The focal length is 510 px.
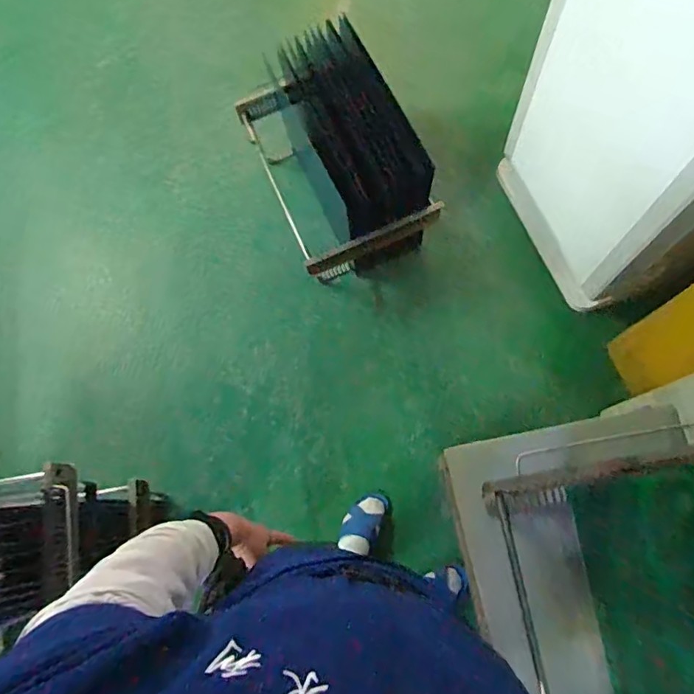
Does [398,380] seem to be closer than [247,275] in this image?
Yes

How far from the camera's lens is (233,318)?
1761mm

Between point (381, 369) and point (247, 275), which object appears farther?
point (247, 275)

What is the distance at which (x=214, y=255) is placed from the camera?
6.045 feet

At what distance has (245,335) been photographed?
173.7cm

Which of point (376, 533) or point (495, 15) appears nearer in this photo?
point (376, 533)

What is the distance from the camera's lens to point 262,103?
1.658 meters

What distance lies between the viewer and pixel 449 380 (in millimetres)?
1558

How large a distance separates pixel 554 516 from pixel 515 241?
1228mm

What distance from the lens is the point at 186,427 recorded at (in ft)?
5.336

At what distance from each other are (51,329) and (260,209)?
825 mm

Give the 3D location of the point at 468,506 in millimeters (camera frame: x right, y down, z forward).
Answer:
(233, 306, 975)

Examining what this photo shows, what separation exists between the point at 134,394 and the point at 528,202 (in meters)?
1.434

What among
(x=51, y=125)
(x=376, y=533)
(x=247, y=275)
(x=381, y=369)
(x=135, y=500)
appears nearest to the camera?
(x=135, y=500)

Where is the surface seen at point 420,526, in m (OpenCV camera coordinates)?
(0.210, 0.514, 1.461)

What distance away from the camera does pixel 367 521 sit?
1.453 meters

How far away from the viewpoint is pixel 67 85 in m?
2.189

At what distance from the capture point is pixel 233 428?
1.605 m

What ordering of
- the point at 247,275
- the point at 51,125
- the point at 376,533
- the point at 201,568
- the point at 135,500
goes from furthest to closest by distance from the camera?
the point at 51,125
the point at 247,275
the point at 376,533
the point at 135,500
the point at 201,568

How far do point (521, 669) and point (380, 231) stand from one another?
1.062m

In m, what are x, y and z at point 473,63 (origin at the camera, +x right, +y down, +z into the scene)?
(0.517, -1.152, 2.092)

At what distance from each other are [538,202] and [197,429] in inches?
50.94

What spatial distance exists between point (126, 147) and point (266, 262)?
77.4cm
